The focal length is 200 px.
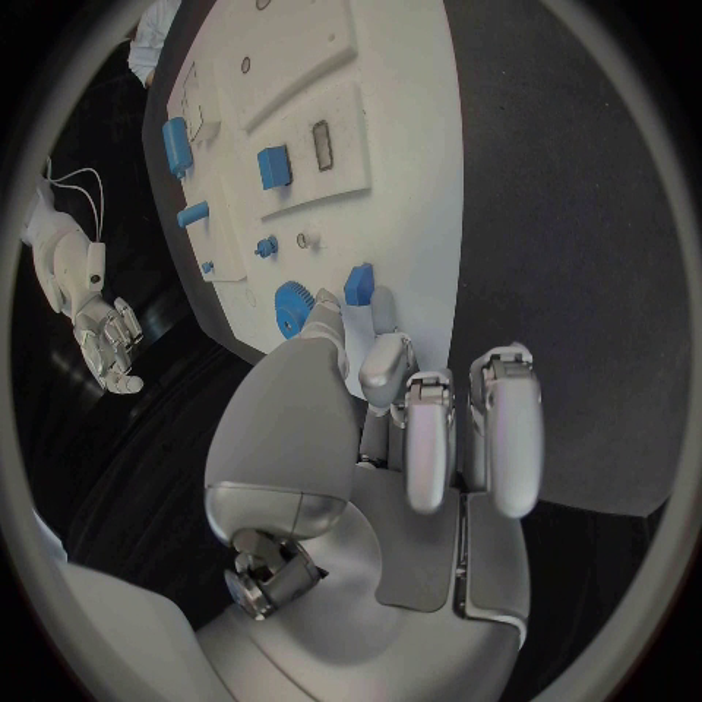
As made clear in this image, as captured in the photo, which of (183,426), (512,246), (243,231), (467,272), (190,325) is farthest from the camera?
(190,325)

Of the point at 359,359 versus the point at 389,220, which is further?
the point at 359,359

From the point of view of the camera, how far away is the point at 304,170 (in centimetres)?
11.2

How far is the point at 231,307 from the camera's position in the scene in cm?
29.3

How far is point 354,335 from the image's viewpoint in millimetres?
176

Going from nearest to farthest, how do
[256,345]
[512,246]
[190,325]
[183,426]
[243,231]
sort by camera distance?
[512,246] < [243,231] < [256,345] < [183,426] < [190,325]

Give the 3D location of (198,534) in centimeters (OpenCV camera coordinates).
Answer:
(-42.4, 39.3, 35.8)

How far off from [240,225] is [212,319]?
289 mm

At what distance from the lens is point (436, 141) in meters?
0.08

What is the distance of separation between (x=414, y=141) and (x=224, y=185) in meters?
0.20

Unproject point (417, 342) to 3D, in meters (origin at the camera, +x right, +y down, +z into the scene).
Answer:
(0.047, -0.006, 0.146)

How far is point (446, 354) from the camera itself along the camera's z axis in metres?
0.14

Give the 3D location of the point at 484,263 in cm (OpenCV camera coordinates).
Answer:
(7.5, -4.1, 9.7)

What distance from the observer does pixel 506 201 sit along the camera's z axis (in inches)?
2.92

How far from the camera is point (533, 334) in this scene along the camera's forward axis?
0.10 m

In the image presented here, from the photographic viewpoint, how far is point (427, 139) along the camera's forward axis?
78mm

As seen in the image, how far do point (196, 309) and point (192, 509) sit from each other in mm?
459

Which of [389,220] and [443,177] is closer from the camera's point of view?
[443,177]

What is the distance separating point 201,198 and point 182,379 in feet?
2.82

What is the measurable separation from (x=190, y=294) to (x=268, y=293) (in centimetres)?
38.3

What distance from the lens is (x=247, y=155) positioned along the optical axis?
130mm

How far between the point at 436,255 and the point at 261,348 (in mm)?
282

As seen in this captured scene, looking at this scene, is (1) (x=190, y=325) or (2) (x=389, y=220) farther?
(1) (x=190, y=325)
